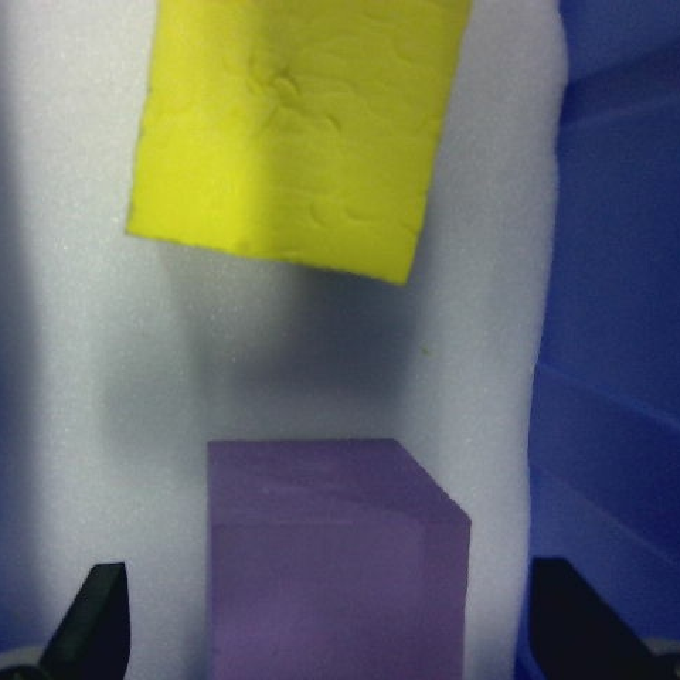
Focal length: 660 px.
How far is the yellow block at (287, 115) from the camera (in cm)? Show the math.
True size ≈ 5.7 cm
Endpoints: (148, 90), (437, 143)
Size in the image = sqrt((437 - 148)^2 + (143 - 90)^2) = 294 px
Distance from the camera = focal length * true size / size in the image = 660 * 5.7 / 294 = 12.8 cm
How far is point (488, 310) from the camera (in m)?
0.20
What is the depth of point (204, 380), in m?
0.19
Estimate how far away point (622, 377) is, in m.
0.17
